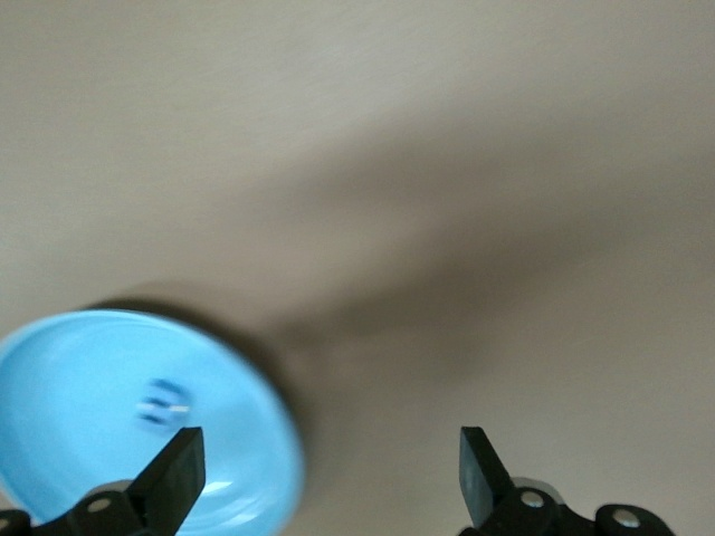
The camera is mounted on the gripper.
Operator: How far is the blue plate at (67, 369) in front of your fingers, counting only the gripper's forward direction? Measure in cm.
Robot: 10.3 centimeters ahead.
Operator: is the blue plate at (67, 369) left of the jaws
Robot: yes
